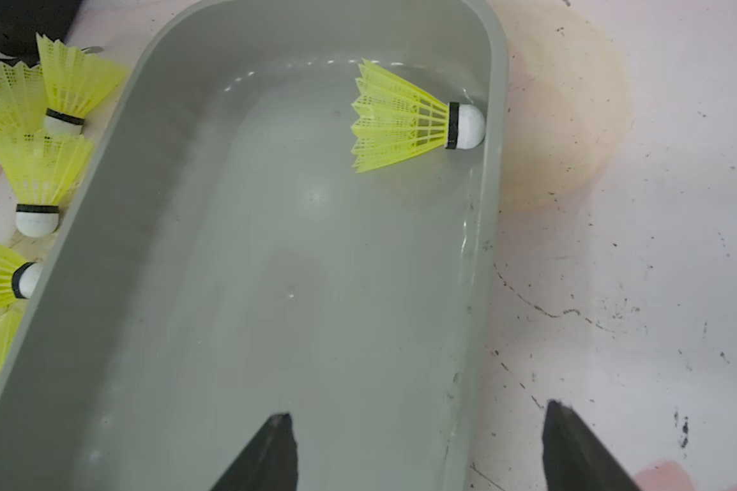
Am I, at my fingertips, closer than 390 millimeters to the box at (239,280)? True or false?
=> true
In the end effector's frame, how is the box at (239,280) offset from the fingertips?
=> left: 119 millimeters, down: 88 millimeters and forward: 165 millimeters
